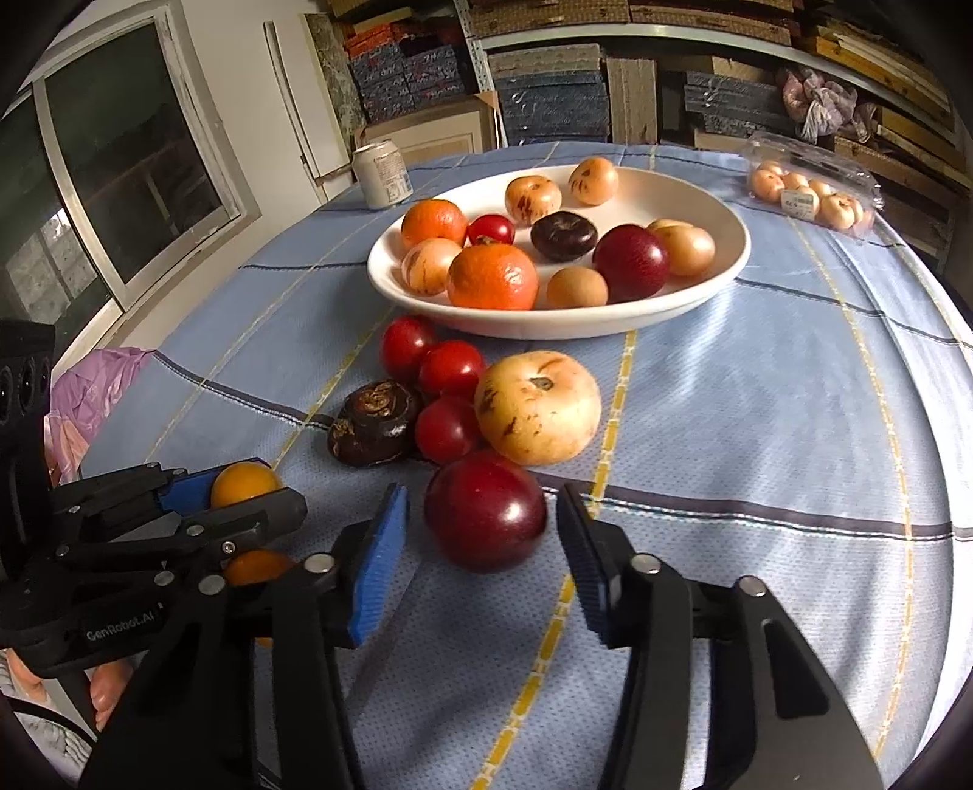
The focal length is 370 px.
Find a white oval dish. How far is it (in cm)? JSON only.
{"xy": [724, 268], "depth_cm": 15.5}
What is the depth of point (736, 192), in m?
0.292
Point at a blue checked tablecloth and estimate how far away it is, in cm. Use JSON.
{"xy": [761, 426], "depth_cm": 12.9}
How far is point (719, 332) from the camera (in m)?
0.171
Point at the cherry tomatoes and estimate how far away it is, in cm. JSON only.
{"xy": [449, 427], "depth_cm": 14.1}
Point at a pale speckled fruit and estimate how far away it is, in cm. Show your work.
Position in the image: (537, 406)
Edge pixels: (477, 421), (600, 396)
Size in the image = √((600 − 477)² + (421 − 396)²) = 126 px
Actual size ≈ 4.5 cm
Distance = focal length × actual size ÷ size in the image = 370 × 4.5 ÷ 126 = 13.2 cm
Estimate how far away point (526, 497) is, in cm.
10.7
